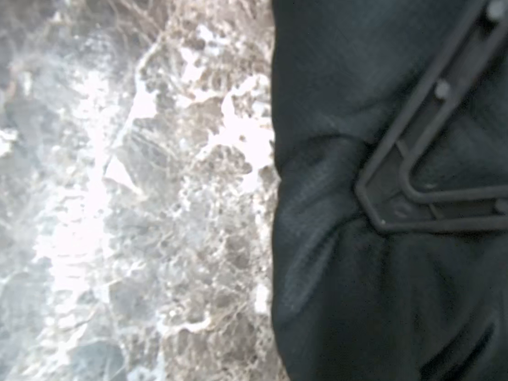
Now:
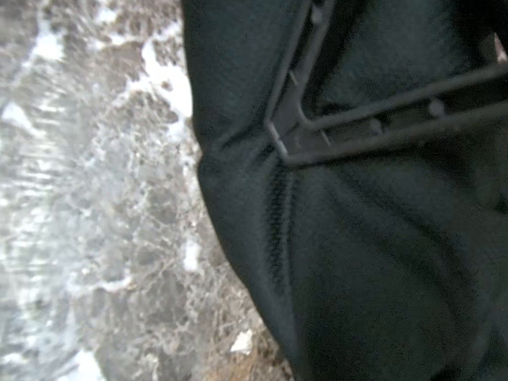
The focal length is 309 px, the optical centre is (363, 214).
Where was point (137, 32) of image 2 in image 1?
[218, 88]
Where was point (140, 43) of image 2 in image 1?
[220, 98]
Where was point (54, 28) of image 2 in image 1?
[149, 88]
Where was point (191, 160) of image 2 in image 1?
[262, 209]
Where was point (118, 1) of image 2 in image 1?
[202, 59]
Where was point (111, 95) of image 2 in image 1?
[196, 149]
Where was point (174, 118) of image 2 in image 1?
[249, 169]
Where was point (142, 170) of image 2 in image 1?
[221, 219]
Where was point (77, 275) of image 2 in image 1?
[166, 317]
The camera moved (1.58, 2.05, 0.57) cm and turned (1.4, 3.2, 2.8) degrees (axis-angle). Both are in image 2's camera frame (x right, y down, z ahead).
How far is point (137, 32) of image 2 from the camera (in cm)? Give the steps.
In image 1: (218, 88)
Lens distortion: small, but non-square pixels can throw off triangulation
Estimated depth ≈ 10.6 cm
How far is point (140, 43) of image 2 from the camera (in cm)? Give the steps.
In image 1: (220, 98)
Lens distortion: small, but non-square pixels can throw off triangulation
Estimated depth ≈ 10.6 cm
